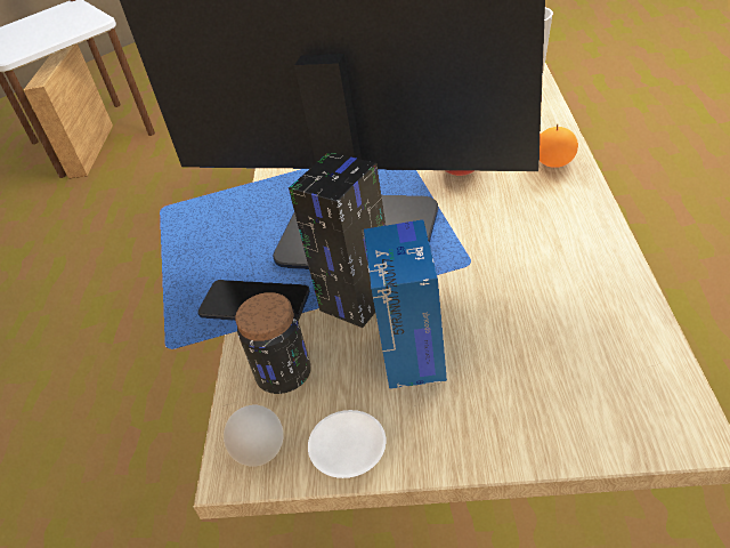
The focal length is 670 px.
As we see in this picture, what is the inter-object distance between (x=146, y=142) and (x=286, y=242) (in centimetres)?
183.4

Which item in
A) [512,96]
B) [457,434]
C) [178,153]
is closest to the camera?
[457,434]

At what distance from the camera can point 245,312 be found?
74.1 cm

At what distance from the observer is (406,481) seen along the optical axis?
684 millimetres

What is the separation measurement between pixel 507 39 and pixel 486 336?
0.34m

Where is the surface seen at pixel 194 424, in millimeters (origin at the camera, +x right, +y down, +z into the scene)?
(-395, 348, 1538)

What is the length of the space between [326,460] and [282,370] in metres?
0.11

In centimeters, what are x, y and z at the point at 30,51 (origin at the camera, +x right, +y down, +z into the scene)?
(-113.7, -75.4, 221.8)

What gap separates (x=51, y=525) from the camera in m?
1.39

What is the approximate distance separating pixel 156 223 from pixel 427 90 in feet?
5.11

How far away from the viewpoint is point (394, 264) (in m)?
0.69

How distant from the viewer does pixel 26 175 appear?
2.54 meters

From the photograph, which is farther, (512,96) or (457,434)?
(512,96)

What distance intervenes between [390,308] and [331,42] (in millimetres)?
331

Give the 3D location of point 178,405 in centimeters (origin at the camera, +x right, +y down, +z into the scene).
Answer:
(-44.6, 31.5, 158.4)

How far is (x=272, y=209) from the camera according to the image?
3.503 feet

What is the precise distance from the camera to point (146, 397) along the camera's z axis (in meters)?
1.62

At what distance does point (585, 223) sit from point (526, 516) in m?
0.62

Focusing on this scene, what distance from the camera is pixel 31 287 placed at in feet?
6.59

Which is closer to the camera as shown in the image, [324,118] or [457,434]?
[457,434]

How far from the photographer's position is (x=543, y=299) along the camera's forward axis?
844 mm

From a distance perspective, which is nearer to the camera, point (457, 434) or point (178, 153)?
point (457, 434)

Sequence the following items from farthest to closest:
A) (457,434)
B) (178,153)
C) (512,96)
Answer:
(178,153) → (512,96) → (457,434)
